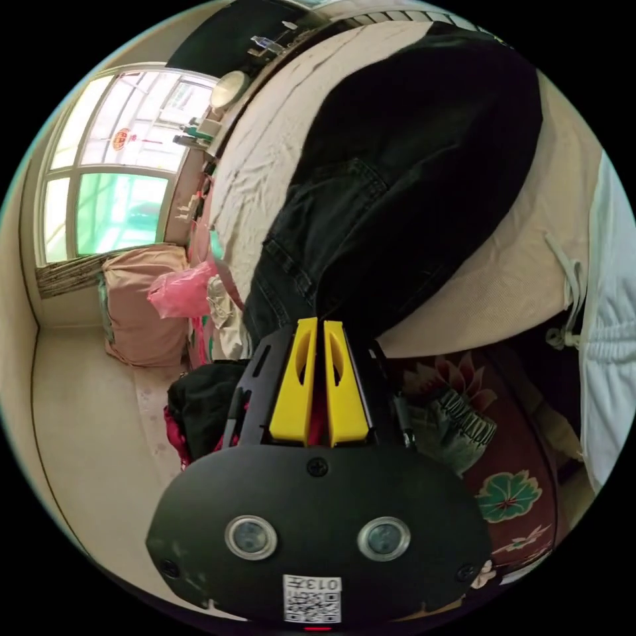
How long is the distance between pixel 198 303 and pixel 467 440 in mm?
1095

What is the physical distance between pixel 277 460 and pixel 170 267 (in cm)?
209.5

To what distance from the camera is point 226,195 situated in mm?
574

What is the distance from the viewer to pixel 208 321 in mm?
1096

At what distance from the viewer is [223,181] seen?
0.621 meters

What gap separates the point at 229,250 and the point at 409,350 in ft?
1.869

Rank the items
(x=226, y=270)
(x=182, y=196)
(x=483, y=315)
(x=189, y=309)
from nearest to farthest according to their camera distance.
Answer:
1. (x=483, y=315)
2. (x=226, y=270)
3. (x=189, y=309)
4. (x=182, y=196)

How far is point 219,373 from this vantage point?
1.081 feet

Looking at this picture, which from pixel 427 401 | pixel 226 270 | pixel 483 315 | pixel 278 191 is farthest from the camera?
pixel 226 270

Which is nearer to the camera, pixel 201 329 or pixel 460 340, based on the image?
pixel 460 340

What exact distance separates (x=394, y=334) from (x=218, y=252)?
67.6 centimetres

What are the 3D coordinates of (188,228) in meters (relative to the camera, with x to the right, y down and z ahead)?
(-1.362, -0.975, 1.498)

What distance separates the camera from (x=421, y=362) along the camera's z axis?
275mm

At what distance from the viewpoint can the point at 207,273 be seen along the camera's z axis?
0.789 m

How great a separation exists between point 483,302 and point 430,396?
169 mm

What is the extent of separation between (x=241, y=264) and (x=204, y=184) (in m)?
1.458

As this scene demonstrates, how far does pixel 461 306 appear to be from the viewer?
16.7cm

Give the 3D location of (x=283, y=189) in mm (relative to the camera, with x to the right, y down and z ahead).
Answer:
(-80, -298, 348)

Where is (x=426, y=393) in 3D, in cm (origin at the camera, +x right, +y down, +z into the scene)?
(17.5, 11.5, 26.1)

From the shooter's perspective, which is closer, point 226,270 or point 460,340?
point 460,340

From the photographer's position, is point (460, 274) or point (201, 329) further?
point (201, 329)

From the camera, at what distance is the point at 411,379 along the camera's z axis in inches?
11.22

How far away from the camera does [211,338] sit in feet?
3.497
